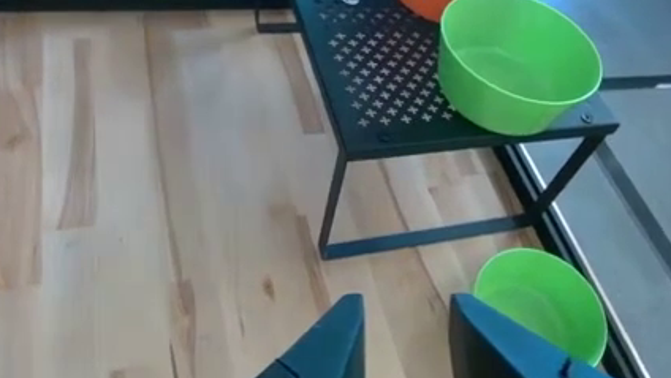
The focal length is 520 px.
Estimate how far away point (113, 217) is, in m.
0.441
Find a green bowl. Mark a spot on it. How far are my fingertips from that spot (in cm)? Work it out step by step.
Where the fingertips would meet: at (420, 321), depth ≈ 10.9 cm
Green bowl: at (518, 56), depth ≈ 41.1 cm
Ahead = object depth - fingertip depth = 41.1 - 10.9 = 30.2 cm
Right of the fingertips ≈ 10.8 cm
Down from the fingertips ≈ -16.0 cm
Straight-line distance = √(ahead² + right² + down²) = √(30.2² + 10.8² + (-16.0)²) = 35.8 cm
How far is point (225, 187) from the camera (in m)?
0.482
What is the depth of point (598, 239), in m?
1.666
